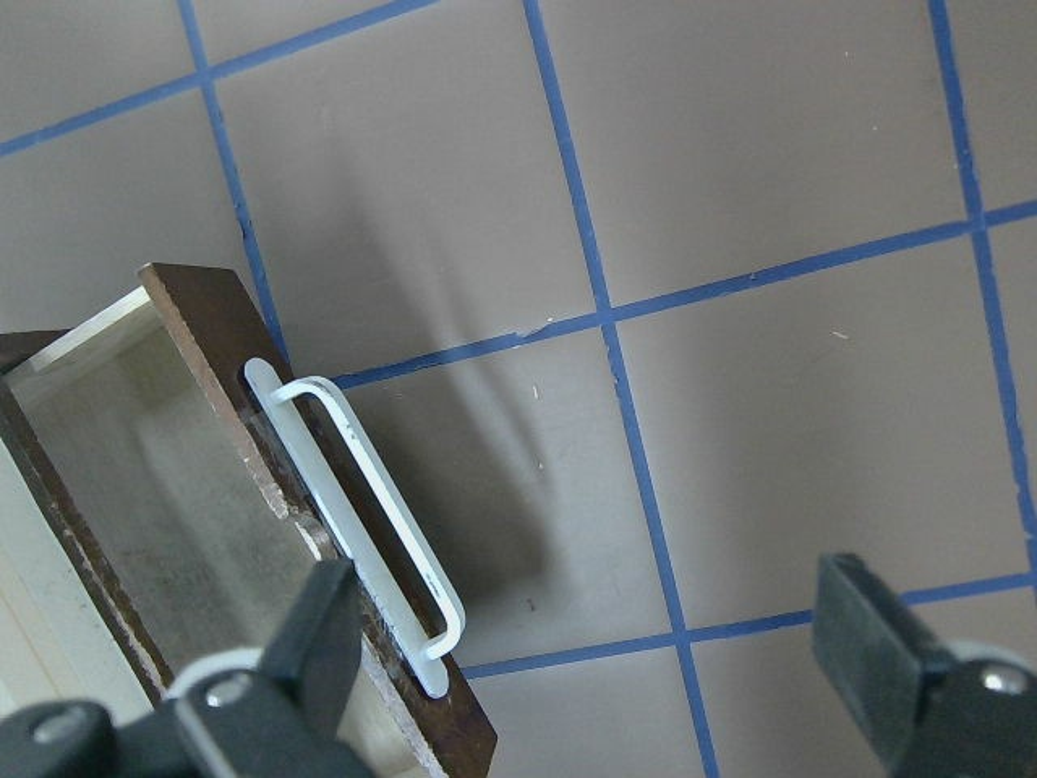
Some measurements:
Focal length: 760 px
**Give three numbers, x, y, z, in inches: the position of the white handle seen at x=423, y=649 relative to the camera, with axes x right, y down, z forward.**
(-2.2, 5.5, 15.8)

